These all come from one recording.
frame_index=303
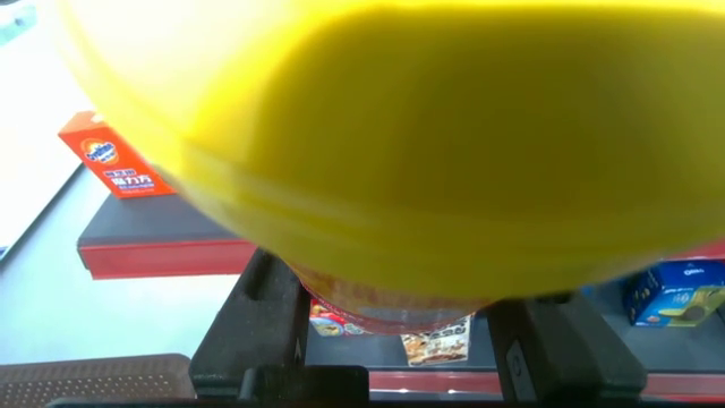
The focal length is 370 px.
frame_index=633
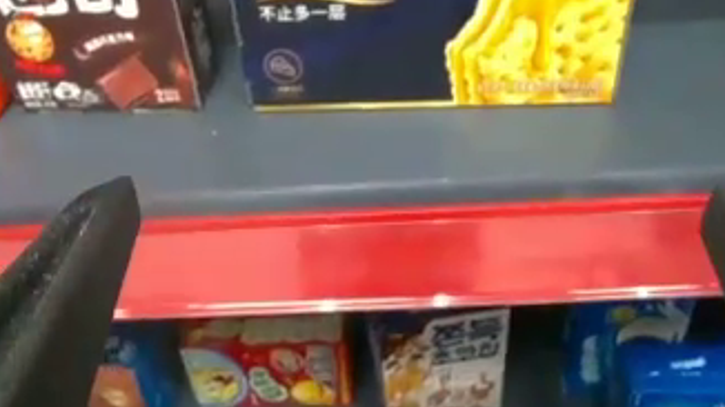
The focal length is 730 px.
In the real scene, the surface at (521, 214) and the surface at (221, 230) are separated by 116 mm, point to point.
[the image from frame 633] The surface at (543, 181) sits 281 mm from the camera.
